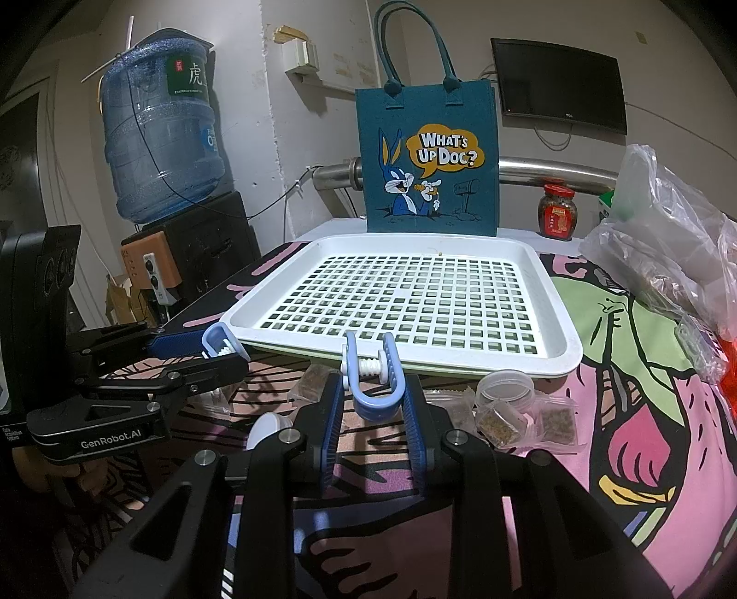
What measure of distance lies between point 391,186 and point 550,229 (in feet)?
1.044

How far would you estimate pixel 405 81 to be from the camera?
1.156 m

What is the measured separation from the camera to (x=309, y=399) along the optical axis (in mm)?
185

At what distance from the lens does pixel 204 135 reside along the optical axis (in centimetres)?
40.5

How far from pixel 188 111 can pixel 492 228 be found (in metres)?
0.603

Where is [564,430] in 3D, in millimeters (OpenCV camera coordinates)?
(118, 74, 131)

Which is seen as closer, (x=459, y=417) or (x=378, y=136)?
(x=459, y=417)

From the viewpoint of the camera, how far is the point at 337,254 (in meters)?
0.424

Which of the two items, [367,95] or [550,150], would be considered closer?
[367,95]

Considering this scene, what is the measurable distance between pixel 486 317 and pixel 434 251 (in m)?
0.158

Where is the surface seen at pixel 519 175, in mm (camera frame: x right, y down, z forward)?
(300, -269, 466)

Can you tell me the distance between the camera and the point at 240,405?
20.3cm

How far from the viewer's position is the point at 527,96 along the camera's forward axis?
981 mm

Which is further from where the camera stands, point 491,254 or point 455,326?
point 491,254

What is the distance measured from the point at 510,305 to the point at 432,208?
298 mm

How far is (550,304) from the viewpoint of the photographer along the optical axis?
21.3 cm

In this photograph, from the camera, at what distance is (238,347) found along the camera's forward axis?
0.165 m

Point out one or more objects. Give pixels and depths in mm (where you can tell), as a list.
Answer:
- clear round lid (505, 386)
- teal rabbit tote (426, 161): 457 mm
- patterned tabletop (644, 368)
